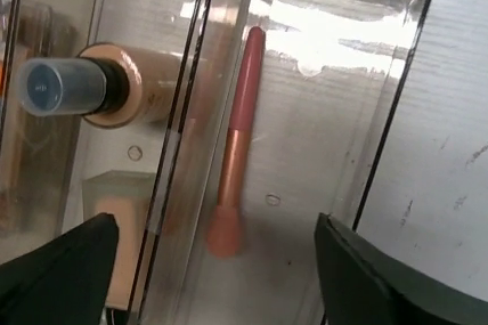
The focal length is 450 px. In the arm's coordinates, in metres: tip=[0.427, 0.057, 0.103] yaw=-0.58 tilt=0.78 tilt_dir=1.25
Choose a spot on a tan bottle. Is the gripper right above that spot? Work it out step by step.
Tan bottle: pixel (116, 86)
Where the gripper would land: (263, 184)
Error right in the picture: about -0.048 m
Error up in the picture: about 0.048 m
Picture right, in the arm's axes = (cos(yaw), sin(yaw)) = (cos(-0.58), sin(-0.58)) = (0.836, -0.548)
Picture up, in the arm's axes = (-sin(yaw), cos(yaw)) = (0.548, 0.836)
Move = error right * picture right + error up * picture up = -0.048 * (0.836, -0.548) + 0.048 * (0.548, 0.836) = (-0.014, 0.066) m
Goal = tip + move = (0.427, 0.057) + (-0.014, 0.066) = (0.413, 0.123) m
Length of the move = sqrt((-0.014)^2 + 0.066^2) = 0.067 m
Lined up (within 0.02 m)? 0.067 >= 0.02, so no
